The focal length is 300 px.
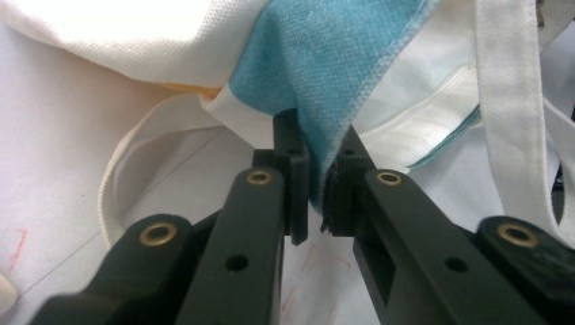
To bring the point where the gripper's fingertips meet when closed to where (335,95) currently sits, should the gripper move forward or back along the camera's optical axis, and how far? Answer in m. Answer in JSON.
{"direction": "back", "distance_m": 0.019}

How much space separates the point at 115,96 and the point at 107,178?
61 mm

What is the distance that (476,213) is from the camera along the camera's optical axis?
19.8 cm

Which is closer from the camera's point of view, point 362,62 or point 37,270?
point 362,62

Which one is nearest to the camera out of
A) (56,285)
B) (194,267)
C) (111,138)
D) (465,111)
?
(194,267)

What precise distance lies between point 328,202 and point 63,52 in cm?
20.5

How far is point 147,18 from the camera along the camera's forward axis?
105 millimetres

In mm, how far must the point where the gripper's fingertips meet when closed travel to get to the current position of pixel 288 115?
17

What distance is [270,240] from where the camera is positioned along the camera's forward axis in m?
0.06

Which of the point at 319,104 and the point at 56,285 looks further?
the point at 56,285

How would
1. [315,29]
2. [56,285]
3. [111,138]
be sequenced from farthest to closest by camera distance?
[111,138] → [56,285] → [315,29]

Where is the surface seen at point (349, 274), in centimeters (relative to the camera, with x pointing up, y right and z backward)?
(-6.0, 3.3, -15.9)

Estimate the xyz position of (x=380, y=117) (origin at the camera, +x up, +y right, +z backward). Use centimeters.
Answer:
(3.0, 6.1, -19.4)

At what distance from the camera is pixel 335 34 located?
8.6cm

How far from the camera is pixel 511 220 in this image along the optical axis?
67 mm

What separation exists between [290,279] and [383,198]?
9.7cm

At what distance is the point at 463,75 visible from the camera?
210mm

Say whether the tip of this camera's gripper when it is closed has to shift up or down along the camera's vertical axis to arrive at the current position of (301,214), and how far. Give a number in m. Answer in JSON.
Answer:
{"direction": "down", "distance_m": 0.021}

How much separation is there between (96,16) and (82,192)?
0.09m

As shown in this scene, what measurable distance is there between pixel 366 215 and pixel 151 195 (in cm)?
12.2

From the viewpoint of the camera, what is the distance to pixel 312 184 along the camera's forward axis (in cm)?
9.9

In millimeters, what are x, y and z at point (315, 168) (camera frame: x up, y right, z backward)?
(-2, 9, -98)

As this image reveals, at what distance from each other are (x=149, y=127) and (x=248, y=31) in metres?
0.09

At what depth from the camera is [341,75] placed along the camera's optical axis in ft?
0.28

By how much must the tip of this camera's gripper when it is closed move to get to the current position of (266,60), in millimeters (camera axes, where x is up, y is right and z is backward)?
(33, -12, 0)

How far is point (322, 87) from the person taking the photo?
0.09 m
